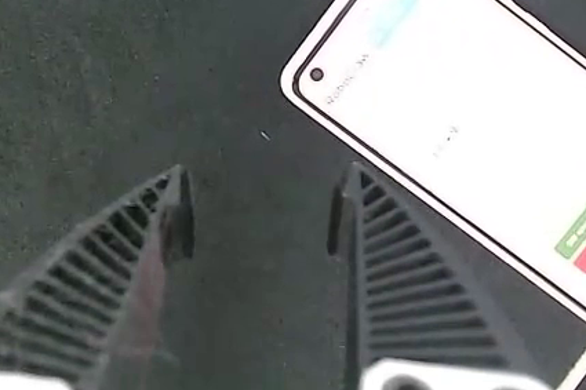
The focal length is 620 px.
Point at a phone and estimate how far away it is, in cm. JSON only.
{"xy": [488, 178], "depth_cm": 23.7}
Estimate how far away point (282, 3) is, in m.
0.23
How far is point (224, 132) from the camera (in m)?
0.24
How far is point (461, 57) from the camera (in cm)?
23.4
